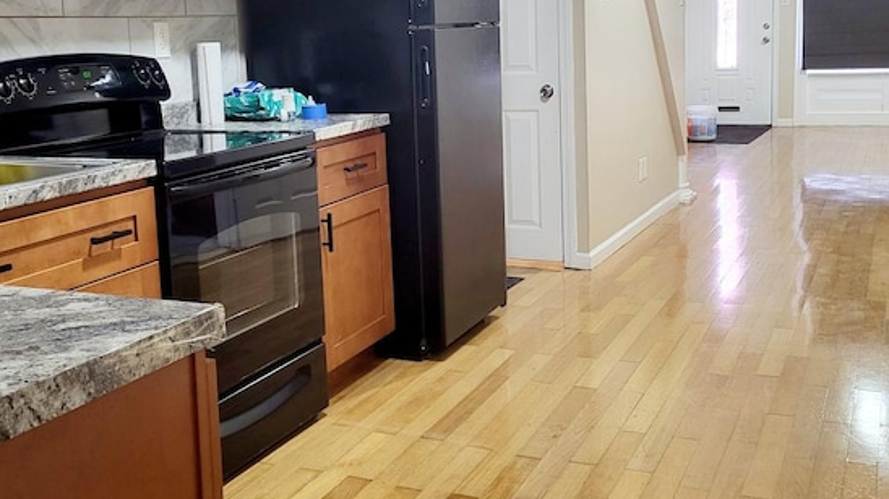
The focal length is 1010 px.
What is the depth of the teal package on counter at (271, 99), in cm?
348.6
